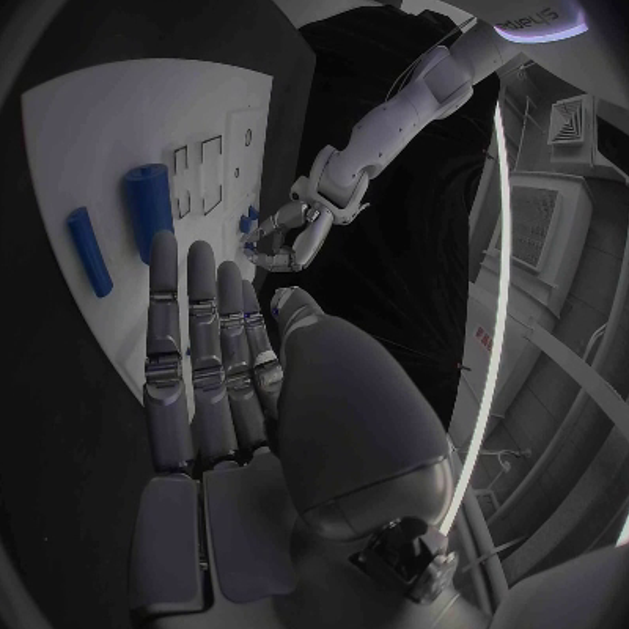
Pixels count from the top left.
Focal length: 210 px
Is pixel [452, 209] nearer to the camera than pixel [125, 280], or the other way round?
Pixel [125, 280].
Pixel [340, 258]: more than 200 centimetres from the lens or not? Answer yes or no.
No.
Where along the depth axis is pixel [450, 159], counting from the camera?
99.1 centimetres.
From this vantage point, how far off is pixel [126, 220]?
11.4 centimetres.
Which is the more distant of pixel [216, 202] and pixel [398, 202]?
Pixel [398, 202].
